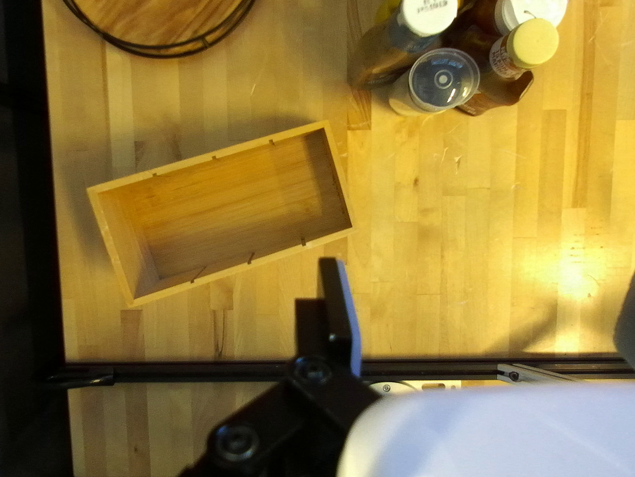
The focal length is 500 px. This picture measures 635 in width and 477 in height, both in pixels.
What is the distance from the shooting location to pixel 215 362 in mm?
625

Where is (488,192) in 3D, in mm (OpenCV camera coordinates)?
(201, -54, 617)

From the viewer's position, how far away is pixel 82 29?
0.568m

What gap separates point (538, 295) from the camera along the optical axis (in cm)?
63.5

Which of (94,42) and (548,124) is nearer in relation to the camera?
(94,42)

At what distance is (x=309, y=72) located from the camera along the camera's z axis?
1.934 feet

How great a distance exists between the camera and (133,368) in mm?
609

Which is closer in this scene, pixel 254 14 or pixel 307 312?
pixel 307 312

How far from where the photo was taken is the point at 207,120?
0.589 meters

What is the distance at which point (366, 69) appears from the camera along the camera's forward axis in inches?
20.72

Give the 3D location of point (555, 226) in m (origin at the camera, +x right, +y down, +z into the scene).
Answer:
(0.282, -0.014, 0.626)

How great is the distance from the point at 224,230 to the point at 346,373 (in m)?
0.508

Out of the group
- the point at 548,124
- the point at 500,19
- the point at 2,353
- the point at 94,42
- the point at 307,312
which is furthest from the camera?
the point at 2,353

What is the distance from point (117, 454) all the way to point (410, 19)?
60.6cm

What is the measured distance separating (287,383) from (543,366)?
0.609m

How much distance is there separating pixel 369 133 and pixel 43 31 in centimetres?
40.6

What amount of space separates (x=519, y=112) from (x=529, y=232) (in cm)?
14.2

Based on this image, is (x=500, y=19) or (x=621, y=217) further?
(x=621, y=217)

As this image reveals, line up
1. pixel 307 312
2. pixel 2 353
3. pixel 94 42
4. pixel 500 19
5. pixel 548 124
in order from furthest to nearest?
pixel 2 353
pixel 548 124
pixel 94 42
pixel 500 19
pixel 307 312

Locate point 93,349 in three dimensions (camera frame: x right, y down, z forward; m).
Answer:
(-0.283, 0.141, 0.615)

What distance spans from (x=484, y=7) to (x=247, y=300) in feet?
1.319

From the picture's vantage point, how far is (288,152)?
589mm

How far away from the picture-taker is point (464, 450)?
72 mm
